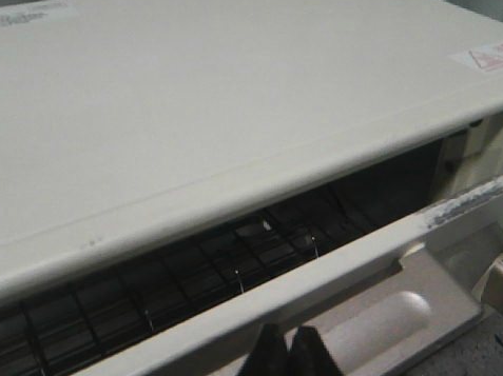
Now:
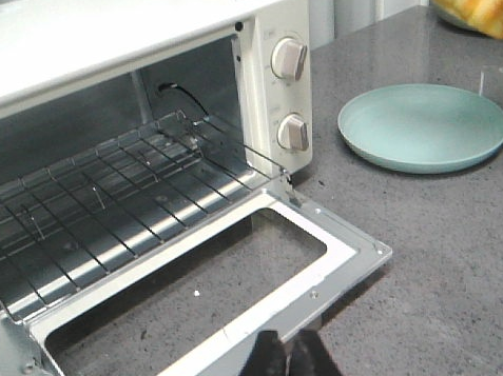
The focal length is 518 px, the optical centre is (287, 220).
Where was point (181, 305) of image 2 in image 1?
out of view
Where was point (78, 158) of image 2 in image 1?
hidden
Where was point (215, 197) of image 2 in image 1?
hidden
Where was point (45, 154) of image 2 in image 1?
hidden
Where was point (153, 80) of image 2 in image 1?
hidden
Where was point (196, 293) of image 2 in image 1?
out of view
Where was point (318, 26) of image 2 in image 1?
hidden
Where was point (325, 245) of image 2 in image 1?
out of view
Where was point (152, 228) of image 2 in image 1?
out of view
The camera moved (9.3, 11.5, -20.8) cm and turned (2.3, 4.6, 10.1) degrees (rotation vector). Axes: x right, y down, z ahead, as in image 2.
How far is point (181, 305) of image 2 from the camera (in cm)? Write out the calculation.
Match in image 1: out of view, so can't triangulate
Estimated depth ≈ 44.4 cm
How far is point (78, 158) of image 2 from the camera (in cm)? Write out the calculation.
Match in image 1: hidden, so can't triangulate
Estimated depth ≈ 54.1 cm
